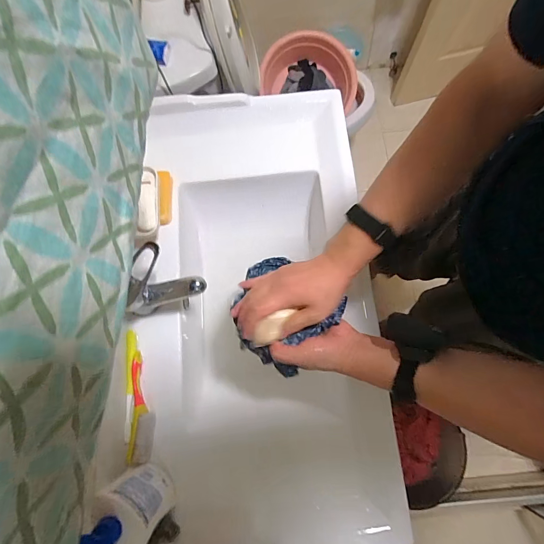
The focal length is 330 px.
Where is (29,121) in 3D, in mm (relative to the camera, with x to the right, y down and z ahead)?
(-116, -72, 161)

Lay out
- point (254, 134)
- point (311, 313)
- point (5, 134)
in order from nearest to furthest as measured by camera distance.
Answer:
point (5, 134) < point (311, 313) < point (254, 134)

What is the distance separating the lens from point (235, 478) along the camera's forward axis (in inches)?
22.84

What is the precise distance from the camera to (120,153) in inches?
9.48

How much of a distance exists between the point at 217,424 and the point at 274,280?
0.348 meters

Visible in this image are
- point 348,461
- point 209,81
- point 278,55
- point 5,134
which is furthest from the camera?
point 278,55

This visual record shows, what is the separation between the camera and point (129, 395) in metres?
0.557

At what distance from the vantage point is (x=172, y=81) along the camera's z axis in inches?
34.51

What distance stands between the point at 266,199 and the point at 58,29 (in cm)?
54.8

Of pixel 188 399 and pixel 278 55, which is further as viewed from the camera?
pixel 278 55

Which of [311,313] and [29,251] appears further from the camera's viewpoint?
[311,313]

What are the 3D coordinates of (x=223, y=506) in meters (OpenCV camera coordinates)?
(-0.080, 0.384, 0.546)

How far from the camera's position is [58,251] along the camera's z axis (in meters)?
0.177

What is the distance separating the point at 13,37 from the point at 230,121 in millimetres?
591

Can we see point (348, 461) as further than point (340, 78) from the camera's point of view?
No

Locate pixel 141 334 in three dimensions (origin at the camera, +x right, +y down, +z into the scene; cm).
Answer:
(-26.4, 12.6, 67.8)

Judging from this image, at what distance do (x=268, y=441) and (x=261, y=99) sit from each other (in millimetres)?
675

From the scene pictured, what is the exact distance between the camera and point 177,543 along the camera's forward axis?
499 mm

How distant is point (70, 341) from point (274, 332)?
0.283m

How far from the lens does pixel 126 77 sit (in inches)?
9.48

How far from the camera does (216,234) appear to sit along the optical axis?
735 millimetres

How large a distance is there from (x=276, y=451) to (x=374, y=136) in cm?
150.5

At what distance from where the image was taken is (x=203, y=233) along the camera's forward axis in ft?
2.392
